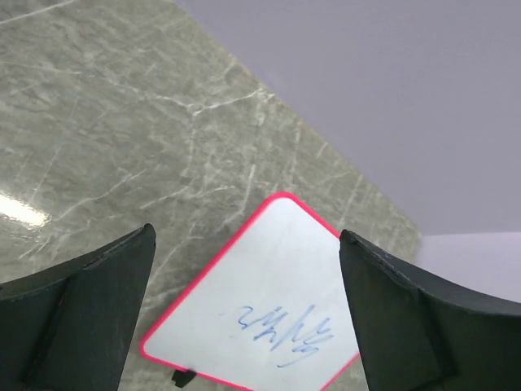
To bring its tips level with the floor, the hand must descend 13.1 inches.
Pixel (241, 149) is 0.0 inches above the floor.
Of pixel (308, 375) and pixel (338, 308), pixel (338, 308) is higher.
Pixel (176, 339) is 2.1 inches above the floor.
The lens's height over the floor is 17.8 inches.
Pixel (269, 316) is 4.1 inches above the floor.
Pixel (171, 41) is 0.0 inches above the floor.
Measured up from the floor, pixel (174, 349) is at 1.7 inches.
